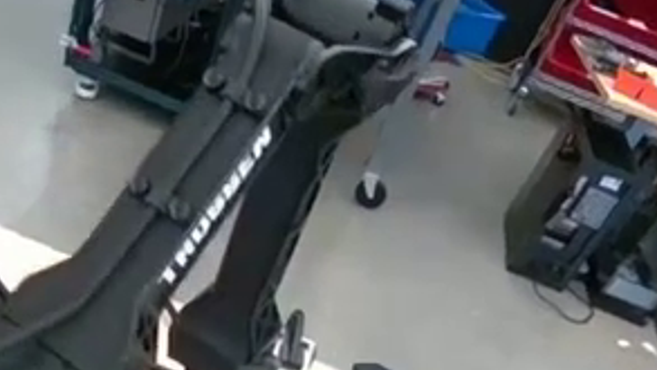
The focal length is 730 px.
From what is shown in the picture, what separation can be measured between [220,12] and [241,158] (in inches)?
95.80

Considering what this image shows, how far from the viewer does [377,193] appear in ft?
9.59

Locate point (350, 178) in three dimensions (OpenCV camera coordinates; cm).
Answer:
(8.2, -2.1, 304.0)

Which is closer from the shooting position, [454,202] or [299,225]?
[299,225]

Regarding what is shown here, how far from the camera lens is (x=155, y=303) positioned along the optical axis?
32.5cm

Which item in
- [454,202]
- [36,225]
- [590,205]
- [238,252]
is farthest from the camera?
[454,202]

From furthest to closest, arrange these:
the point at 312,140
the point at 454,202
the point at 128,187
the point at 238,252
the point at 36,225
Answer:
the point at 454,202, the point at 36,225, the point at 238,252, the point at 312,140, the point at 128,187

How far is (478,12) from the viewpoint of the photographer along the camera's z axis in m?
3.86

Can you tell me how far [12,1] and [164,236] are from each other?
3311 mm

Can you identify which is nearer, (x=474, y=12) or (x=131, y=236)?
(x=131, y=236)

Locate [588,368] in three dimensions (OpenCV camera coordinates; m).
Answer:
(0.877, 0.631, 2.533)

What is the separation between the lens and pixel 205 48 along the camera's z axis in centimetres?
275.3

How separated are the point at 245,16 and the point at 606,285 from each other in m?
2.81

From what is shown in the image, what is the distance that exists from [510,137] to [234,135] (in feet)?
12.51

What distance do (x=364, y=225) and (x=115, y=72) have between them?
3.634 ft

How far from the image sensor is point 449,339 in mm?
2382

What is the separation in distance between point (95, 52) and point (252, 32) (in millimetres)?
2553

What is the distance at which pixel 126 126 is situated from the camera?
8.846ft

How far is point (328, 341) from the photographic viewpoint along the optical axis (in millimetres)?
2135

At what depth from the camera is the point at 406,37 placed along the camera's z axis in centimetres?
44.1

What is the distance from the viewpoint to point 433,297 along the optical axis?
254.9 cm

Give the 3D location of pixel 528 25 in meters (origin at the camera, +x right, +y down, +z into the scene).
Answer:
(1.116, -0.892, 4.436)

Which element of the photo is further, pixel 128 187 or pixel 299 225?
pixel 299 225
